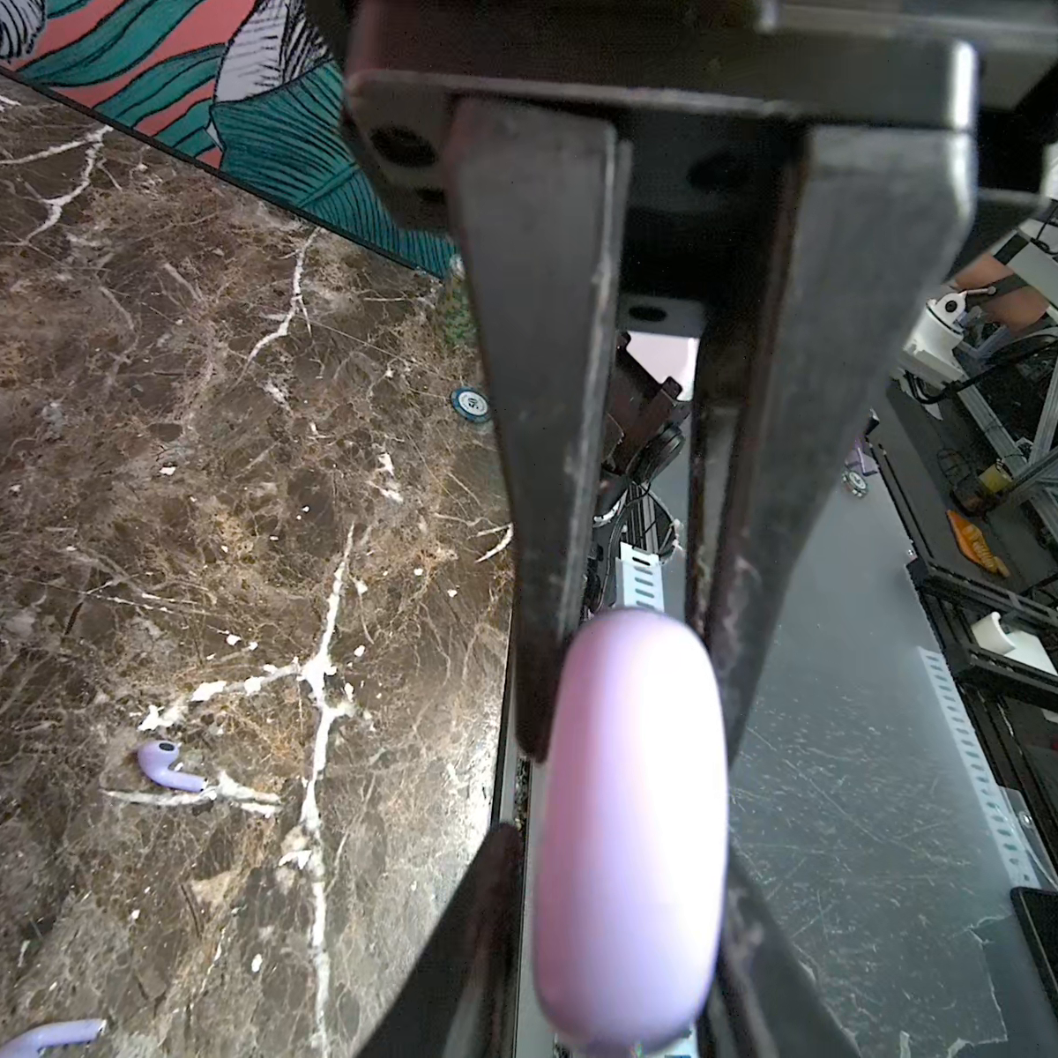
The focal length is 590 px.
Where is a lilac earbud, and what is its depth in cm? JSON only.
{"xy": [158, 770], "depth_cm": 27.5}
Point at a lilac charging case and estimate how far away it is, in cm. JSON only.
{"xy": [629, 871], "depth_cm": 5.9}
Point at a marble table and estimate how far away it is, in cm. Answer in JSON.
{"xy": [43, 367], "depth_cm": 36.6}
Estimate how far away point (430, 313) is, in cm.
58.2
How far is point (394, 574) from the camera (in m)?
0.40
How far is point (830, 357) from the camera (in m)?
0.07
